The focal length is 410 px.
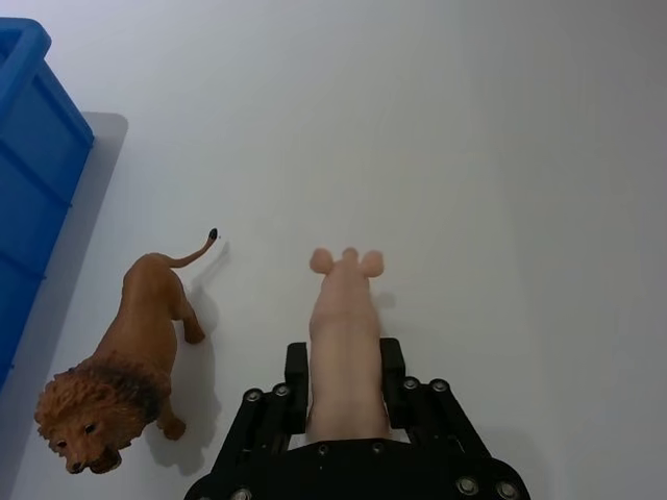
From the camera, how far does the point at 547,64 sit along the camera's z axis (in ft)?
0.950

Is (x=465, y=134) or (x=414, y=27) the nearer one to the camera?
(x=465, y=134)

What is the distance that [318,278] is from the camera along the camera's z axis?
21.7 cm

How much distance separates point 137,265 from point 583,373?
204 millimetres

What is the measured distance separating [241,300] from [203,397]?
0.050 meters

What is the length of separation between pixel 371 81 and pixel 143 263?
203 millimetres

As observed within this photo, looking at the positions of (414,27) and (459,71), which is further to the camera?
(414,27)

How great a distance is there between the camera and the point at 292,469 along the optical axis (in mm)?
105

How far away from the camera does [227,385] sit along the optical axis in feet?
0.630

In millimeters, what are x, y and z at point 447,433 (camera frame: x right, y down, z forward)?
(36, 56, 125)

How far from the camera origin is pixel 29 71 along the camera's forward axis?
20.1 cm

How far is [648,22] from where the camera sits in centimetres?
30.6

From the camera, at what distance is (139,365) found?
0.144 m

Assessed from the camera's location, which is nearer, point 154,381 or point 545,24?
point 154,381

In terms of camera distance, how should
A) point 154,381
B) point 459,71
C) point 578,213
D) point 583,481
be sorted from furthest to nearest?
point 459,71, point 578,213, point 583,481, point 154,381

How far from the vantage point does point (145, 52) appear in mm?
314

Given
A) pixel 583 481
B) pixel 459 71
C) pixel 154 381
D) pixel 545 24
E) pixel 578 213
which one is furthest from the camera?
pixel 545 24

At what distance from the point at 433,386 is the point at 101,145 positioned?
0.831 ft

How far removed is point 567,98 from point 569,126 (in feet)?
0.087

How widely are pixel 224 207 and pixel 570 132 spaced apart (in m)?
0.220

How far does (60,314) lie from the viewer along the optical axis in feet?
0.692

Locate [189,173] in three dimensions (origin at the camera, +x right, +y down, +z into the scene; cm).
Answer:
(-8.8, -4.8, 25.5)

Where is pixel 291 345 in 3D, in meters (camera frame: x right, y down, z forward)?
(-0.016, 0.038, 0.163)
